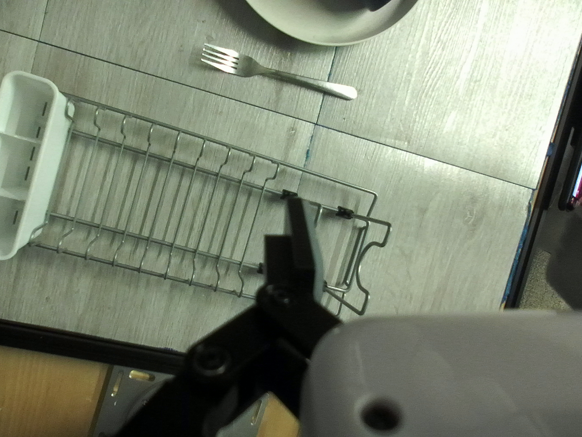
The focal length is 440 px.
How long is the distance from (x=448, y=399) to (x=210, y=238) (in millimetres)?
439

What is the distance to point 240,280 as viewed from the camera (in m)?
0.504

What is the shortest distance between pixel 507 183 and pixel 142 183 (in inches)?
17.61

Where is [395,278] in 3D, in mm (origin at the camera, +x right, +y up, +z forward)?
(129, -74, 551)

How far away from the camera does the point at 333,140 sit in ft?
1.687

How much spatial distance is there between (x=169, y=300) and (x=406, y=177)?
1.037ft

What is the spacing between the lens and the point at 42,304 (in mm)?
455

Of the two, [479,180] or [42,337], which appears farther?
[479,180]

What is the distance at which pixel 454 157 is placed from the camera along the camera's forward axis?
1.814 ft

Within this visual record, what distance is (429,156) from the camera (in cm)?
54.5

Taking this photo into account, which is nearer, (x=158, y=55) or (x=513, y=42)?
(x=158, y=55)

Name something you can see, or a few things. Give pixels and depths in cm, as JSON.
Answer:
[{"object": "dish rack", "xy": [178, 158], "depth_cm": 47.4}]

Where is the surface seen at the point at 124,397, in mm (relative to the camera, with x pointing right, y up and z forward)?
(-191, -206, 488)

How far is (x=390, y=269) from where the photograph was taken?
1.798 ft

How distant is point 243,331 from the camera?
102 millimetres

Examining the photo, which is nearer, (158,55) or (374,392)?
(374,392)

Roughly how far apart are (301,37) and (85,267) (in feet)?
1.136

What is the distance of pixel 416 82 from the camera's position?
0.531 m
